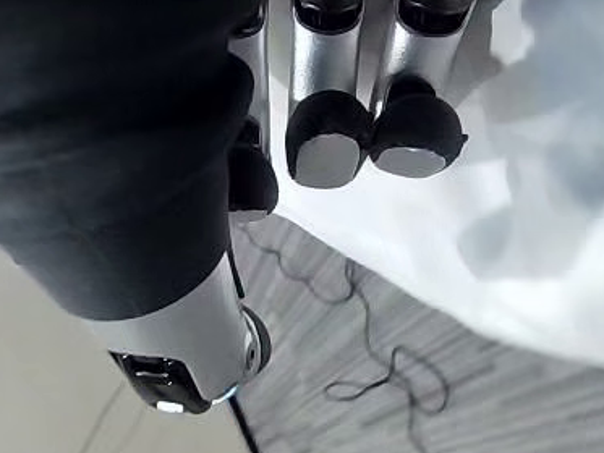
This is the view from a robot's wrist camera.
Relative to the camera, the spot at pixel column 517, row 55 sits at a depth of 0.146 meters.
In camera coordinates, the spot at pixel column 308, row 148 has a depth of 0.126 meters.
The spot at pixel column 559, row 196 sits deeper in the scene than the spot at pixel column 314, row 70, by 0.037 meters.
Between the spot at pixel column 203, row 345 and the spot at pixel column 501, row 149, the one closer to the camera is the spot at pixel column 203, row 345.
